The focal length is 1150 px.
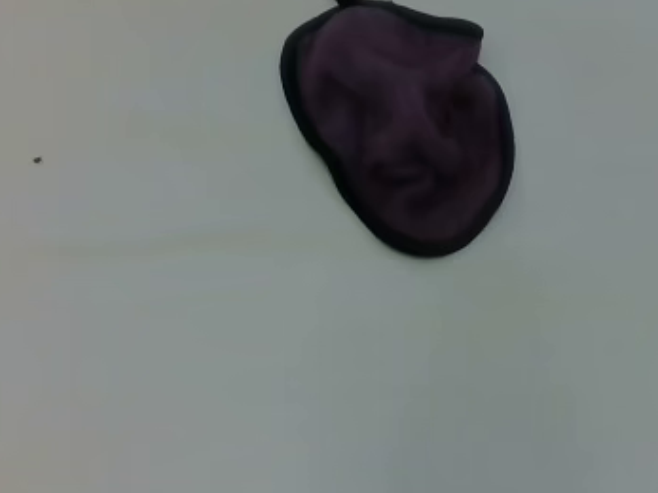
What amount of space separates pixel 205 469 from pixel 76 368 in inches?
3.04

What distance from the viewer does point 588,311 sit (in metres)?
0.558

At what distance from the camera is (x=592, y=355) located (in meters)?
0.544

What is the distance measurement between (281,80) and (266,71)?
0.036 ft

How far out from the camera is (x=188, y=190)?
58.7cm

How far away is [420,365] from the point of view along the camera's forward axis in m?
0.536

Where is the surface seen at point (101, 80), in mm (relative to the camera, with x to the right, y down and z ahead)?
(-120, -88, 624)

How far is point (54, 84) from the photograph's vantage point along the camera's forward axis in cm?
62.1

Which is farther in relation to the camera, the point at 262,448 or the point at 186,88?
the point at 186,88

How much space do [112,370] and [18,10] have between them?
0.766 feet

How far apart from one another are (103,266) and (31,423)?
8.6 cm

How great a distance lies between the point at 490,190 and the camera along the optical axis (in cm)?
57.8

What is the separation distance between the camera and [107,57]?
0.633m

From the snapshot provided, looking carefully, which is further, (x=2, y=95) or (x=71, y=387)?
(x=2, y=95)

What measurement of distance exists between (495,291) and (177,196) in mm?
166

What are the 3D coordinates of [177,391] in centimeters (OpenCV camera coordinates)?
(-6.8, 6.6, 52.2)

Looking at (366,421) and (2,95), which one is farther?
(2,95)

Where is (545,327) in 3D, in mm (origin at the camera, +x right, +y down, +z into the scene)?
(104, 39, 551)

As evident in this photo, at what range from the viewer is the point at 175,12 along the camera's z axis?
2.150 feet

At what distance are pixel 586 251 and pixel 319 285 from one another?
137 mm

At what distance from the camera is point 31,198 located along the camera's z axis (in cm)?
57.9

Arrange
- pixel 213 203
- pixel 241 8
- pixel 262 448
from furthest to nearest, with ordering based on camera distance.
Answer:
pixel 241 8
pixel 213 203
pixel 262 448

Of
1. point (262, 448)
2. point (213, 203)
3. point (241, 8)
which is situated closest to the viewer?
point (262, 448)
